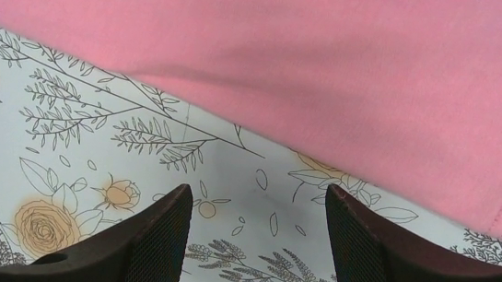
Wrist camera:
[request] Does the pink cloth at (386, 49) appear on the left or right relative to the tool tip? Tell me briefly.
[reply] With the gripper as reference, the pink cloth at (386, 49) sits to the right.
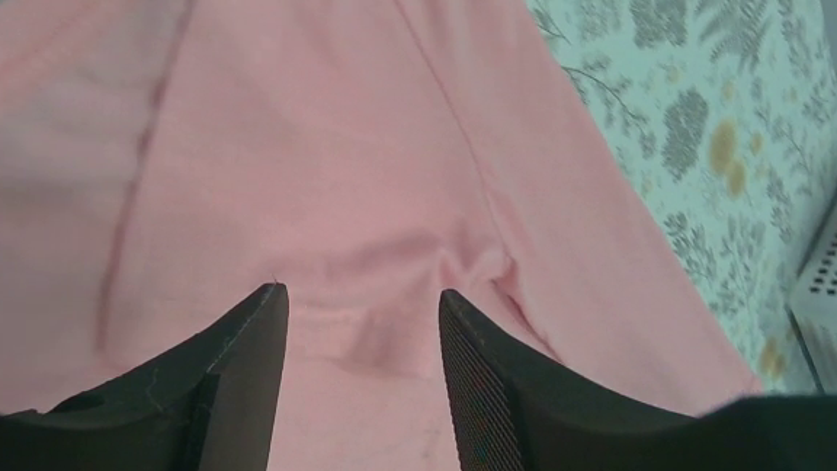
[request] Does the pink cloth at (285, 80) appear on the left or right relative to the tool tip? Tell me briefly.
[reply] With the gripper as reference, the pink cloth at (285, 80) sits to the left.
